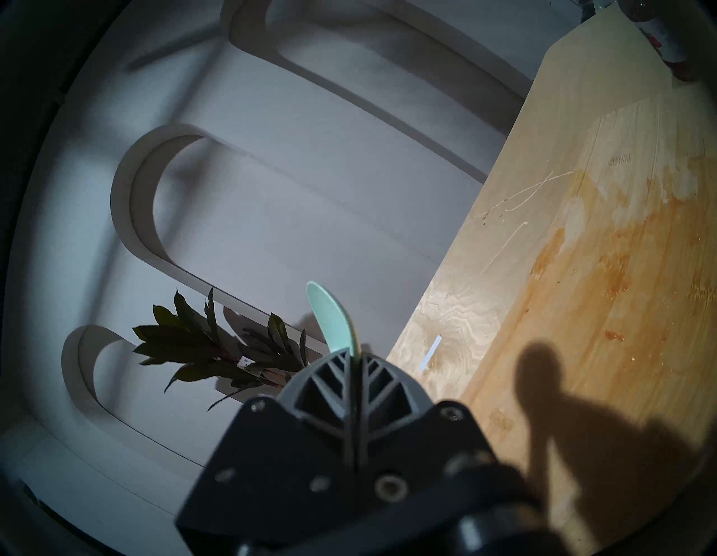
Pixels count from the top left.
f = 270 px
Checking: how far is the surface at x=175, y=115 from the small white strip seen at x=430, y=353? (Unit: feet) -> Around 5.8 feet.
In three-dimensional space, how far apart are the surface at x=352, y=311 and the surface at x=272, y=66? (Unit: feet) -> Just about 4.8 feet.
quick check: the surface at x=344, y=63 or the small white strip seen at x=430, y=353 closer to cam? -> It's the small white strip seen at x=430, y=353.
From the camera, how far is the surface at x=207, y=382? (Unit: feet) -> It's about 5.0 feet away.
Can you tell if the surface at x=272, y=66 is more than 9 feet away from the camera? Reply YES or NO. -> NO
